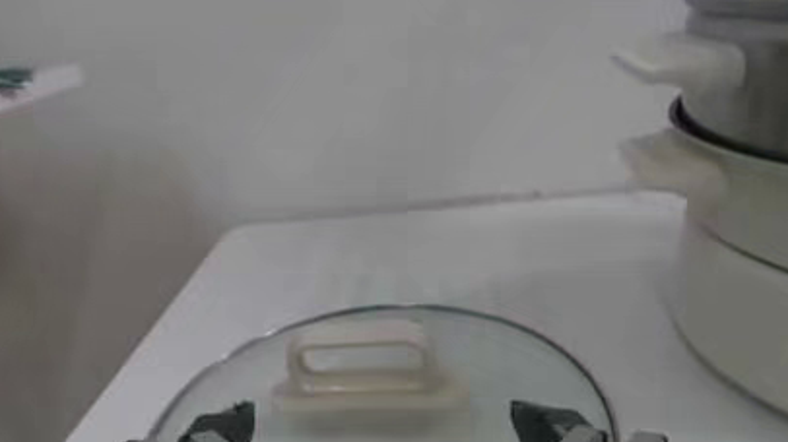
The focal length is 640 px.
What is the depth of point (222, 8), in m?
0.67
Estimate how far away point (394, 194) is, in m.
0.74
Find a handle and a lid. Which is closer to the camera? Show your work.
Handle: pixel (684, 61), depth ≈ 32.0 cm
Lid: pixel (381, 384), depth ≈ 38.1 cm
Compare the depths: 32.0 < 38.1
Closer: handle
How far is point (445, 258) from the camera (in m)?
0.61
